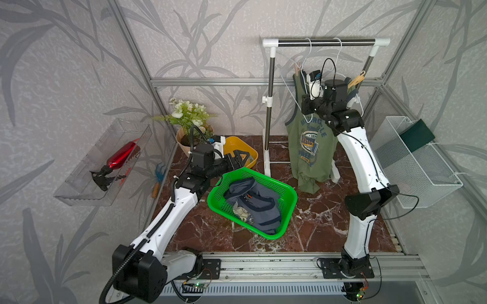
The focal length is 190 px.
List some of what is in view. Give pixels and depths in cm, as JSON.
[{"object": "navy blue tank top", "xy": [258, 205], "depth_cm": 81.4}, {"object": "dark green cloth", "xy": [414, 138], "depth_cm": 70.8}, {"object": "metal clothes rack", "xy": [374, 43], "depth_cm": 64.3}, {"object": "white wire mesh basket", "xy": [426, 173], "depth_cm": 60.5}]
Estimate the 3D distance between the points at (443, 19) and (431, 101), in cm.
29.1
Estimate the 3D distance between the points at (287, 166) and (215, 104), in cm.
55.3
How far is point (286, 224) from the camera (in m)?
0.774
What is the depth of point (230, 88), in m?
1.014
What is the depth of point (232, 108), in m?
1.115
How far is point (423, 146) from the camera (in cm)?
69.9
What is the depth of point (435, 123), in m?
0.711
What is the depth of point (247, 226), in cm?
77.1
